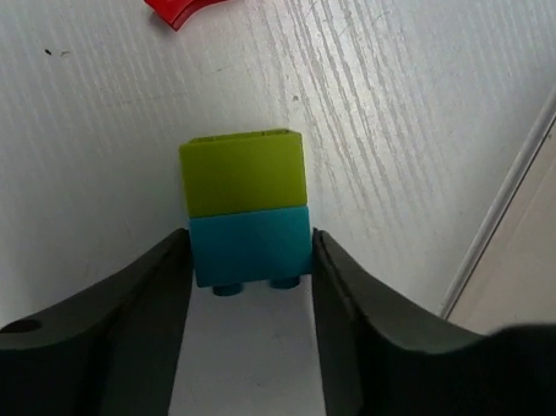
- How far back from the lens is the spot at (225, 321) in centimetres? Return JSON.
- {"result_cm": 16}
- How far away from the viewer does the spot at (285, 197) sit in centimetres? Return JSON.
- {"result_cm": 12}
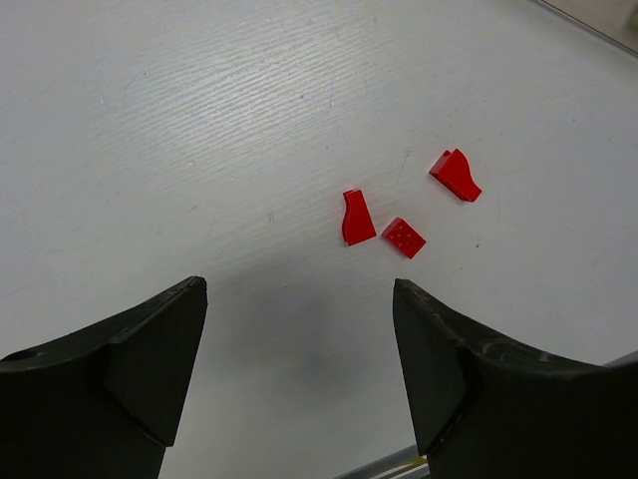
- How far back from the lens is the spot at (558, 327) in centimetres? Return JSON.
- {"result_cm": 29}
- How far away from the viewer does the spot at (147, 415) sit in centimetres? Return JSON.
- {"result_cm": 10}
